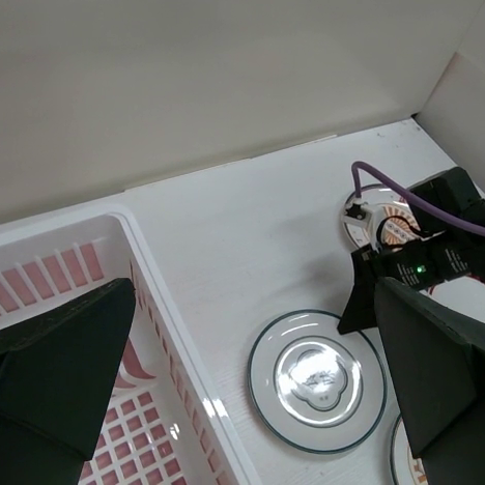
Work out whether the plate seen at (316, 380) or the dish rack seen at (168, 433) is the more distant one.
(1) the plate (2) the dish rack
1
narrower than 20 inches, the plate seen at (316, 380)?
(1) Yes (2) No
1
The plate seen at (316, 380) to the dish rack seen at (168, 433), how far?
(1) 12.9 inches (2) 7.5 inches
2
